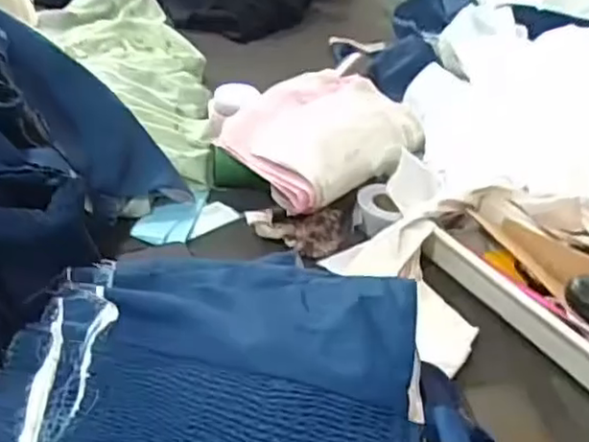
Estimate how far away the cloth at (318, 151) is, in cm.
77.5
